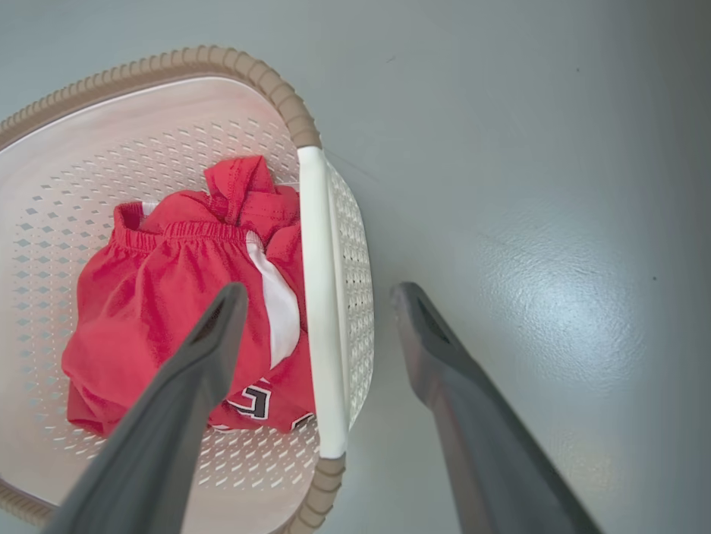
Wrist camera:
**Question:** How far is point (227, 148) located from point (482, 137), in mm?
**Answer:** 168 millimeters

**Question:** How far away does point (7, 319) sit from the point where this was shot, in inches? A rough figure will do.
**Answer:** 9 inches

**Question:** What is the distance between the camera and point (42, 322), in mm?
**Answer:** 260 millimeters

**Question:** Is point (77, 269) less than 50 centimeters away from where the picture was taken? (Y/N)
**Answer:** Y

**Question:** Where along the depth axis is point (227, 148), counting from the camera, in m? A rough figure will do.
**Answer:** 0.23 meters

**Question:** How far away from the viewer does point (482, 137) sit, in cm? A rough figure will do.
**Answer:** 26 centimeters

